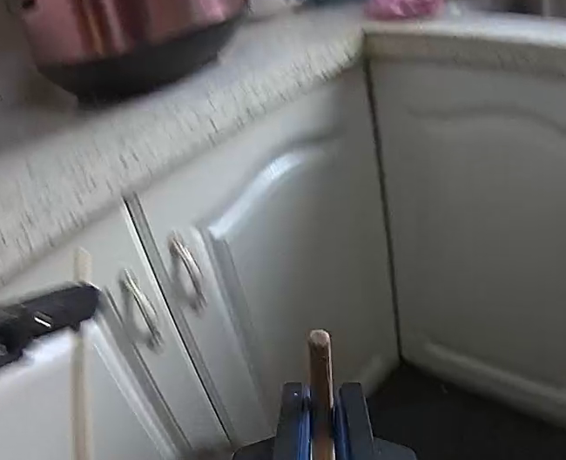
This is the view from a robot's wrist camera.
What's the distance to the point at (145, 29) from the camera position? 22.3 in.
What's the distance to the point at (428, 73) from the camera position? 28.8 in.
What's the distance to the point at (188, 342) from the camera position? 25.3 in.
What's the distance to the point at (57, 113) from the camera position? 27.7 in.
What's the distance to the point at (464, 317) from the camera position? 37.2 in.
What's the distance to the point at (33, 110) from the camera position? 30.3 in.
